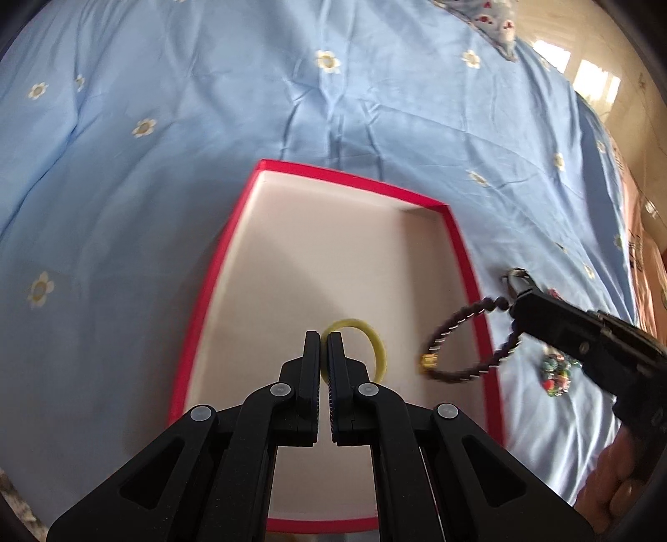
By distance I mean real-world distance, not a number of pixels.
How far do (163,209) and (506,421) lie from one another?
0.384 metres

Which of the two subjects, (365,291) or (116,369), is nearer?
(116,369)

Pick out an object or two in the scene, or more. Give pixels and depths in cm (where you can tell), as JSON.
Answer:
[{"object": "yellow ring-shaped hair tie", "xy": [377, 346]}, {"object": "watch", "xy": [517, 277], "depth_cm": 25.6}, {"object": "dark beaded bracelet", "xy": [462, 356]}]

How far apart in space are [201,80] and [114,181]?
0.225 meters

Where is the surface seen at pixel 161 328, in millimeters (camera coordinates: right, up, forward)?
(-113, -38, 153)

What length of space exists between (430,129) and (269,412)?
0.489 metres

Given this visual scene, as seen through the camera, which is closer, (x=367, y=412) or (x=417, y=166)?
(x=367, y=412)

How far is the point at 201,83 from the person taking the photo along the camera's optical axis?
0.308m

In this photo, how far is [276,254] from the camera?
20.6cm

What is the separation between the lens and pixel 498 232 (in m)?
0.288

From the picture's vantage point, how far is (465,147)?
390 millimetres

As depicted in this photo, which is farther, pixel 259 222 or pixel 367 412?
pixel 259 222

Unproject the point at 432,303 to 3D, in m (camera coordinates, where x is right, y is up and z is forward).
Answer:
(0.097, -0.026, 0.210)

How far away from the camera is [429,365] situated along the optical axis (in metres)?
0.176

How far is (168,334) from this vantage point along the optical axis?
15.2cm

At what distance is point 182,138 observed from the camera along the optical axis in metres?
0.309

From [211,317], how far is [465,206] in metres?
0.332

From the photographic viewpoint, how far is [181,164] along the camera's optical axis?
10.96 inches
